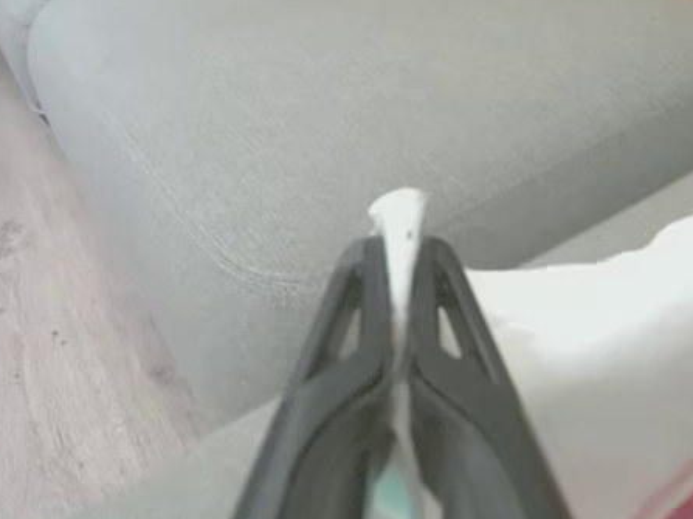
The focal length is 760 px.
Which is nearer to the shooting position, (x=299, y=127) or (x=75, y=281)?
(x=299, y=127)

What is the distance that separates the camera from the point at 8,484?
0.85 m

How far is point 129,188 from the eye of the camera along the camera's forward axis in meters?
0.68

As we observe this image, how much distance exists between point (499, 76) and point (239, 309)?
271 millimetres

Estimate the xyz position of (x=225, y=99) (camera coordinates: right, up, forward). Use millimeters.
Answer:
(-106, 141, 668)

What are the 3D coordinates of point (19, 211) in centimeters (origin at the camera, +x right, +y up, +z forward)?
(-59.3, 8.9, 141.2)

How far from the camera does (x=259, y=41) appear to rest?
0.76 m

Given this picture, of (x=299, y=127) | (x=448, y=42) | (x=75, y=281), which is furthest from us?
(x=75, y=281)

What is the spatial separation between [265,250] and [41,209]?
3.415 ft

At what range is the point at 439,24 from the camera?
27.34 inches

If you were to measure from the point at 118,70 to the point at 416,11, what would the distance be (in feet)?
1.11

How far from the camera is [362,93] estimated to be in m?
0.60

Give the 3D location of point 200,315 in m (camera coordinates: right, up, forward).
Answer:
(-0.100, -0.038, 0.533)

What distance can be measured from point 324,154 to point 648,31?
29.8cm

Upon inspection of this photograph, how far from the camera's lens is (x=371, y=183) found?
50.4 centimetres

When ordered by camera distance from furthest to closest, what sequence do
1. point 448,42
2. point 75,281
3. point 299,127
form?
1. point 75,281
2. point 448,42
3. point 299,127

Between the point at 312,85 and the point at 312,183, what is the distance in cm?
14.9

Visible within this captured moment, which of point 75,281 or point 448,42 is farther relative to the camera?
point 75,281

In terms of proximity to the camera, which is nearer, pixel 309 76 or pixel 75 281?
pixel 309 76

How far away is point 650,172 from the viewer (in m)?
0.53

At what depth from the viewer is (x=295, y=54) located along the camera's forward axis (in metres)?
0.70

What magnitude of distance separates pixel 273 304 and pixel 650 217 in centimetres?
22.8

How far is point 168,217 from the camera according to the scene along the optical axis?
0.59 metres
